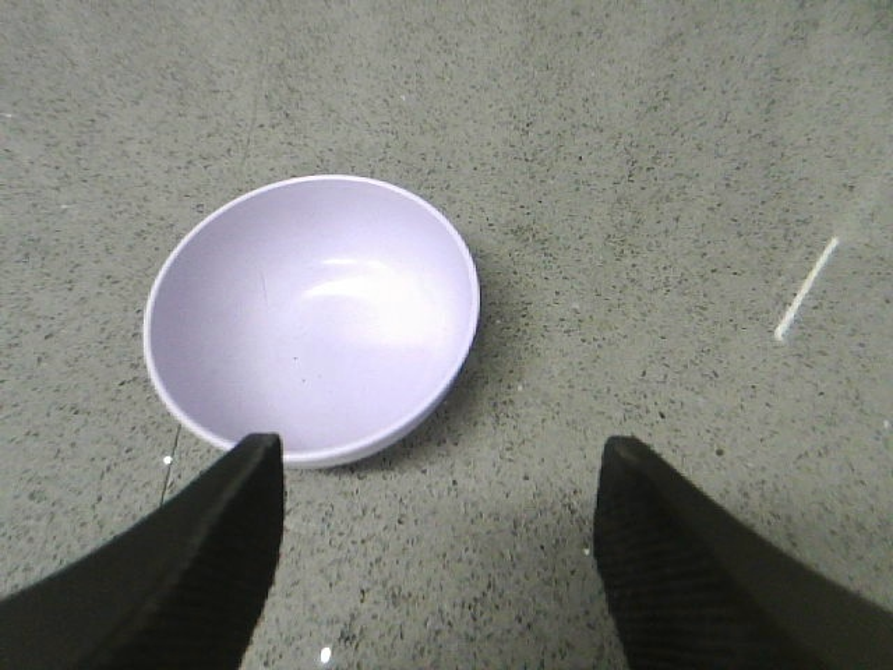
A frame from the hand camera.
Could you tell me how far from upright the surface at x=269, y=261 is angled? About 32°
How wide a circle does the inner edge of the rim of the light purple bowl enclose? About 12.7 cm
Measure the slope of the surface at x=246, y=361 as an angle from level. About 37°
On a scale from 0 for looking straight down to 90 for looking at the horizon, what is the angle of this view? About 31°
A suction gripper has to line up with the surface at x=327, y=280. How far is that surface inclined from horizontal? About 33°
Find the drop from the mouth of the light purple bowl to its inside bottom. About 4.9 cm
